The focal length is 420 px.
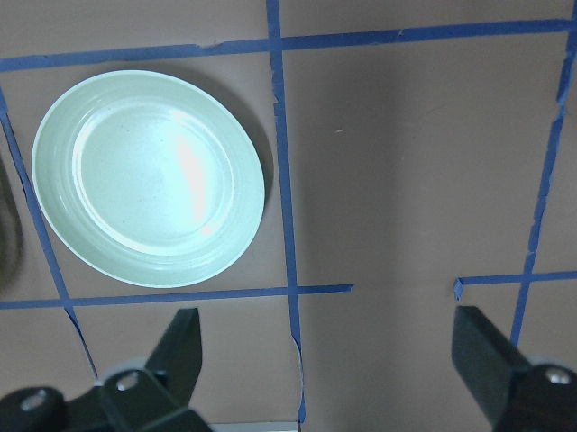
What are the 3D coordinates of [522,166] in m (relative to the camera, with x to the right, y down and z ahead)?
(0.204, -0.044, 0.378)

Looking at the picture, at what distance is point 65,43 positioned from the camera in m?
0.34

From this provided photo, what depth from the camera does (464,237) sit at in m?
0.41

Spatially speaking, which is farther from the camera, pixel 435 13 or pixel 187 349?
pixel 435 13

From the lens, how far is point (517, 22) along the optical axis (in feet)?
1.08

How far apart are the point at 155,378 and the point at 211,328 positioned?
0.36 m

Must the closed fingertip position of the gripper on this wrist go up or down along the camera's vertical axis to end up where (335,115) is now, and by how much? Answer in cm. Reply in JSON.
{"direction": "up", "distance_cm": 12.3}

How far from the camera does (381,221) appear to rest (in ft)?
1.31

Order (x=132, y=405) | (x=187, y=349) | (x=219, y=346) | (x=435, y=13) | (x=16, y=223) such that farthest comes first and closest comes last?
(x=219, y=346) > (x=16, y=223) > (x=435, y=13) > (x=187, y=349) > (x=132, y=405)

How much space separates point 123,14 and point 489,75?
297 mm

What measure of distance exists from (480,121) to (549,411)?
12.59 inches

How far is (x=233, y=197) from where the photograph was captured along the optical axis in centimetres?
37.9

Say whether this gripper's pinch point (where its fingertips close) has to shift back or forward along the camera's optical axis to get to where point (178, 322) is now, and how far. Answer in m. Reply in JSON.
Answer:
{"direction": "back", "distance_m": 0.029}

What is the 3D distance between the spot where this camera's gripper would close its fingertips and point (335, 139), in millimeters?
235

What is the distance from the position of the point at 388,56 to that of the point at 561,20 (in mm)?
137

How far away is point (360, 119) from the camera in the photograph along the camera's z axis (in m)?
0.36

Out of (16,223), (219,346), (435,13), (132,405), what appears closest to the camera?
(132,405)

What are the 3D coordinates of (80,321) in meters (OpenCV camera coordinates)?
(-0.230, 0.115, 0.451)

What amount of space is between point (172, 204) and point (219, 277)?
90 mm

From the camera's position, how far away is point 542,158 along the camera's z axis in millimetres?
375

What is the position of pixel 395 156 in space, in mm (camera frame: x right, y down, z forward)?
(89, -52, 374)

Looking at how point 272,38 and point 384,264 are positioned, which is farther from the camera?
point 384,264

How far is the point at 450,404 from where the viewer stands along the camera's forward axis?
0.50 meters

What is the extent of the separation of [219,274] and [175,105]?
17.1cm

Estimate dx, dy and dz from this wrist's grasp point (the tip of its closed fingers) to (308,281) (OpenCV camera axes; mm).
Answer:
(2, 29, 269)

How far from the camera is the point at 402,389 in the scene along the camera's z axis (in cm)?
49.1
